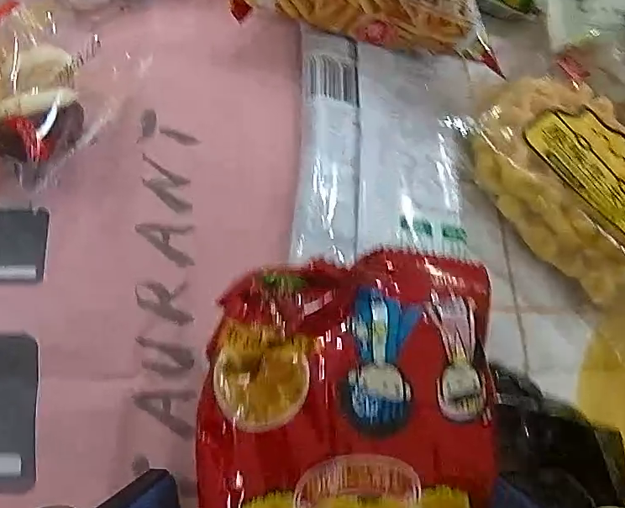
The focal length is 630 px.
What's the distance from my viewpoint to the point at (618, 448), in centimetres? 15.7 cm
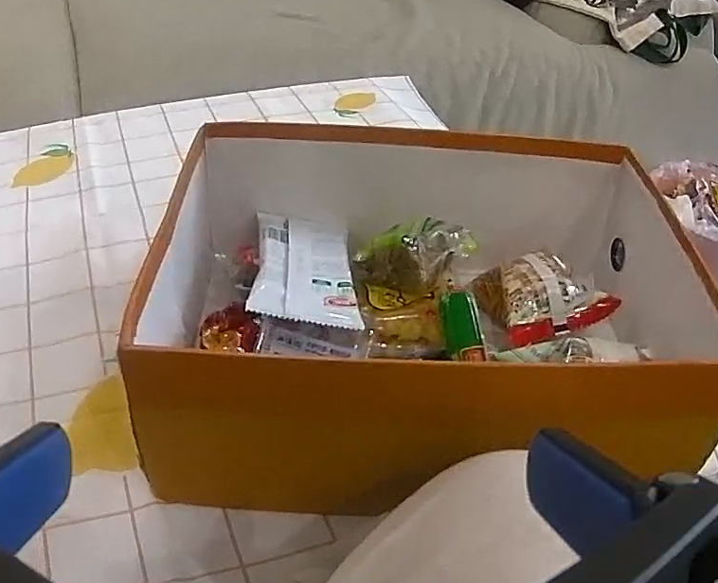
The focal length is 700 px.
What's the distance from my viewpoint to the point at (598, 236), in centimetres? 50.3 cm
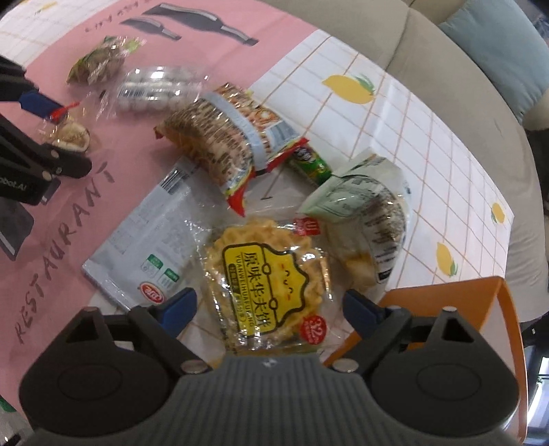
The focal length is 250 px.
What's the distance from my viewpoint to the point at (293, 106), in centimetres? 23.2 cm
